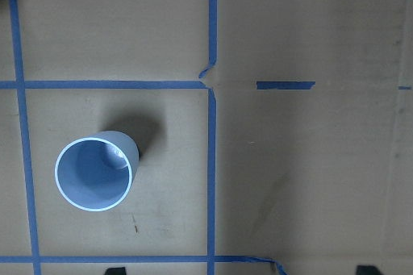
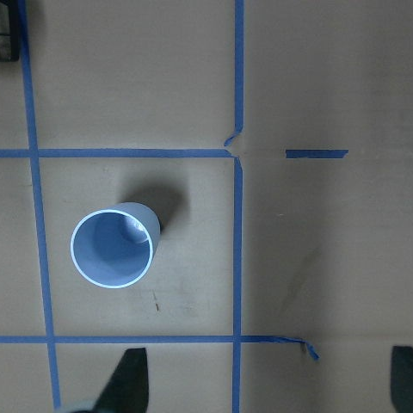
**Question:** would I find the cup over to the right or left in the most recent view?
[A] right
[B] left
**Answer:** [B] left

